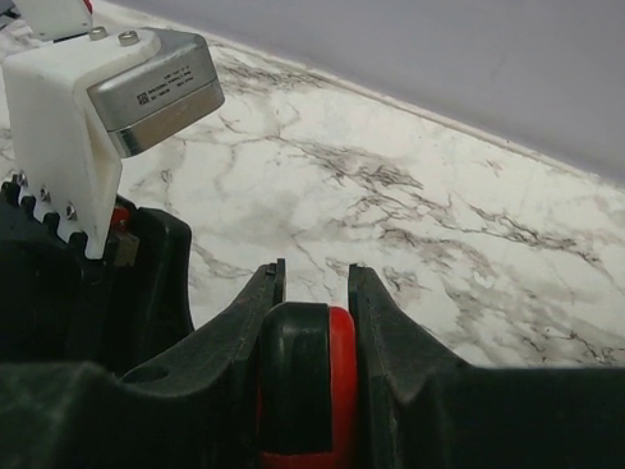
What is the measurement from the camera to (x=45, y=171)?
0.539 ft

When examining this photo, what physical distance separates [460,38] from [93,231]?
326mm

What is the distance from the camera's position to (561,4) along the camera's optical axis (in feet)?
1.049

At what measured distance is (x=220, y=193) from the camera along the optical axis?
1.294 ft

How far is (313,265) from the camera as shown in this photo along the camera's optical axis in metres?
0.362

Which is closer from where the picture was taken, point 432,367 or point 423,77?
point 432,367

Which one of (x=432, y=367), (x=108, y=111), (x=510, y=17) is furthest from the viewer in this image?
(x=510, y=17)

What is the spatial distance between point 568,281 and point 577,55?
163mm

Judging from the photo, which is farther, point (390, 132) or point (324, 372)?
point (390, 132)

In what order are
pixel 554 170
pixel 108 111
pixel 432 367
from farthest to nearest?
pixel 554 170 > pixel 108 111 > pixel 432 367

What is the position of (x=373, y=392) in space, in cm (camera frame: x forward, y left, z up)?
(7.2, -0.9, -2.3)

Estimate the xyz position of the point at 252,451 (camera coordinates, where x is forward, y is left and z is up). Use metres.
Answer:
(0.091, 0.011, -0.039)

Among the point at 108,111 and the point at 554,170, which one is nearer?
the point at 108,111

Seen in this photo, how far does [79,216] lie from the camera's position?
156mm

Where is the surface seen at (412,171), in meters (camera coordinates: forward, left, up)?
(0.405, -0.082, 0.051)

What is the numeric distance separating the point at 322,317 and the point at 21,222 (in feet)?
0.442

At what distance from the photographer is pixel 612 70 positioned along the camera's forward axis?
337mm

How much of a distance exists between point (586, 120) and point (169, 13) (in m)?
0.410

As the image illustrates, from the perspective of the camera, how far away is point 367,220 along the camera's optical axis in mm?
381

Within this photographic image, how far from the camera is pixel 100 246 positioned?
15.4cm

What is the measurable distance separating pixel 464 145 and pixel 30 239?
1.122 ft

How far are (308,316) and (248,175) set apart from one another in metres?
0.317

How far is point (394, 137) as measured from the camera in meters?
0.424
